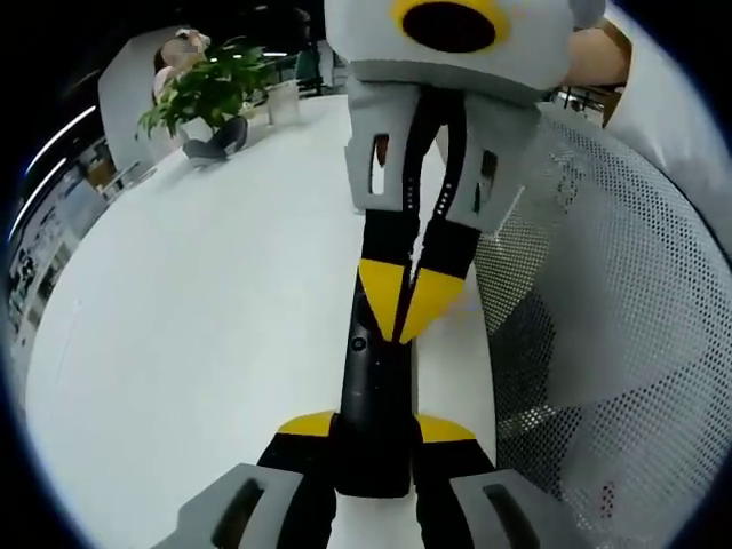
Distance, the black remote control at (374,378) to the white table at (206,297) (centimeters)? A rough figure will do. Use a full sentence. Between the black remote control at (374,378) and the white table at (206,297), the distance is 16 centimeters.
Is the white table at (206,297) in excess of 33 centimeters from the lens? No
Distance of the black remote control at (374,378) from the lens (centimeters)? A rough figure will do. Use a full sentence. From the lens, the black remote control at (374,378) is about 13 centimeters away.
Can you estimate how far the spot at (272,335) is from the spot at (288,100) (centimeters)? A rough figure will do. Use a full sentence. The real-world distance between the spot at (288,100) and the spot at (272,335) is approximately 63 centimeters.
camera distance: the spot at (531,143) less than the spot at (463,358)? Yes
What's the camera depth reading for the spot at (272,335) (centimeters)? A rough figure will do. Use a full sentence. Along the camera's viewing axis, the spot at (272,335) is 16 centimeters out.
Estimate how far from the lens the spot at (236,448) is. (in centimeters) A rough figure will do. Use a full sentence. In camera coordinates, the spot at (236,448) has a depth of 11 centimeters.
